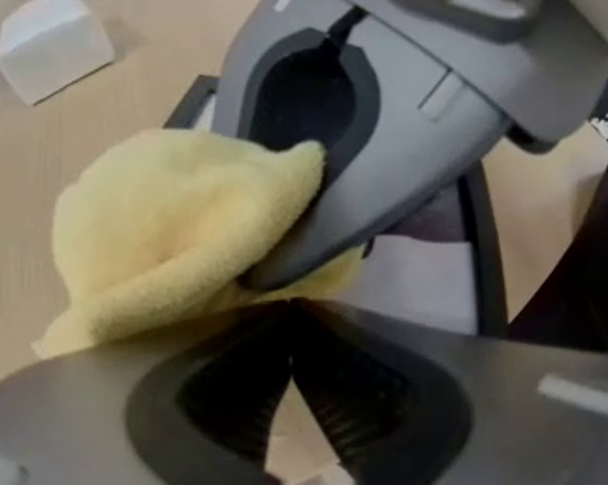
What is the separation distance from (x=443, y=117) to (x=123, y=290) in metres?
0.104

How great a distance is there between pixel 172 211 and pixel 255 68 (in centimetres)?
6.8

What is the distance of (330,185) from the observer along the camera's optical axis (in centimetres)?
9.6

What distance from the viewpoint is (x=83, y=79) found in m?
0.176

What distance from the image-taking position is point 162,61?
0.193 m

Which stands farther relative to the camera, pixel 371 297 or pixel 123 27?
pixel 123 27

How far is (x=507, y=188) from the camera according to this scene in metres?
0.173

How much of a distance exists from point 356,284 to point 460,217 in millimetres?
74

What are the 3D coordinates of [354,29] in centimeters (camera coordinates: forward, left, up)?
(8.0, -2.0, 7.3)

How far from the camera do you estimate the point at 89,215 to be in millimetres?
70

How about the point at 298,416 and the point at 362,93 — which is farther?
the point at 298,416

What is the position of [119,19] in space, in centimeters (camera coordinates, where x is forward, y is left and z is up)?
(21.9, 21.6, 24.8)

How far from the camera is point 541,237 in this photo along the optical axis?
0.161 meters

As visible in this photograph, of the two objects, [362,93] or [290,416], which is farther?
[290,416]

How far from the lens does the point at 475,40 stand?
0.060 m

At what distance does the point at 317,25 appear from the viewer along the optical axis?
0.084m

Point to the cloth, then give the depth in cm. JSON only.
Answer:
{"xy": [172, 235], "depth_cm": 7.5}

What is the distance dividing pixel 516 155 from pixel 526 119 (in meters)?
0.168
